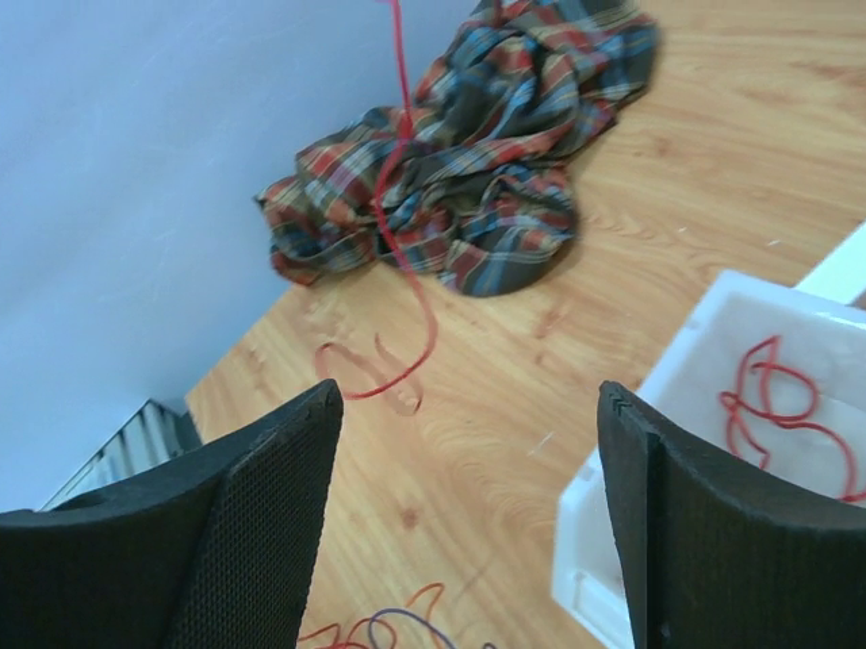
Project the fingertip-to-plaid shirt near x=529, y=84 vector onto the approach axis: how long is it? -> about 40.4 cm
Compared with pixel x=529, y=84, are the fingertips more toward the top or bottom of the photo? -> bottom
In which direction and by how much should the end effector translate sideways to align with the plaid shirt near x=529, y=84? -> 3.6 cm to the right
